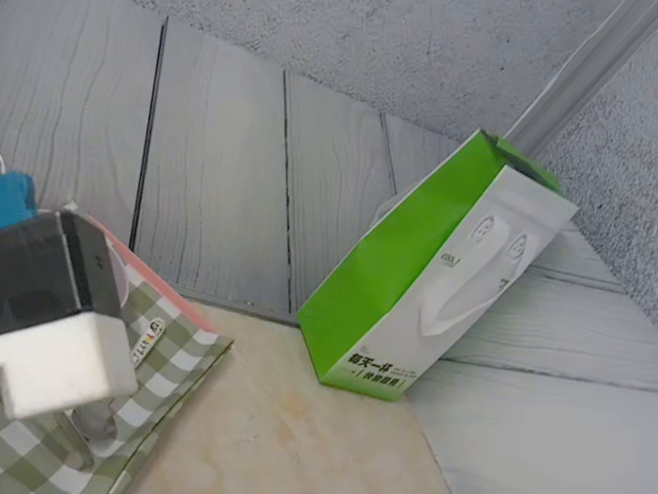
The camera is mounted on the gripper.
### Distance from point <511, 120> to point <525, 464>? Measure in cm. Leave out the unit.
34.0

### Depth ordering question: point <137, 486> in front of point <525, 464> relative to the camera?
yes

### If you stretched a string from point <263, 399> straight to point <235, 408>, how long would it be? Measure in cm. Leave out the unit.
4.3

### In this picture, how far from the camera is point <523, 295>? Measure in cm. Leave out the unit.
75.0

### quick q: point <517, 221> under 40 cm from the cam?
no

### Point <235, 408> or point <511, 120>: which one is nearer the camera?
point <235, 408>

